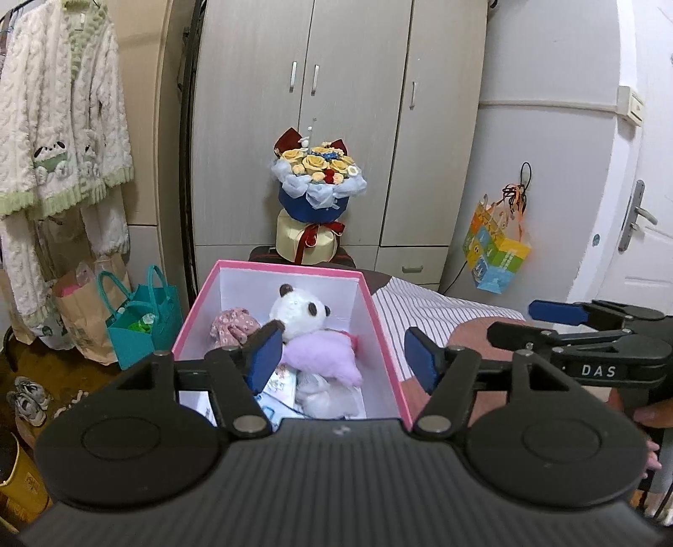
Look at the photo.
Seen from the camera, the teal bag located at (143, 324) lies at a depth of 0.871 m.
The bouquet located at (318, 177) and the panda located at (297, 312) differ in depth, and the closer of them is the panda.
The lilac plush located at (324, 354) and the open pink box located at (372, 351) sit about 0.059 m from each other.
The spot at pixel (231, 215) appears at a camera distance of 1.037 m.
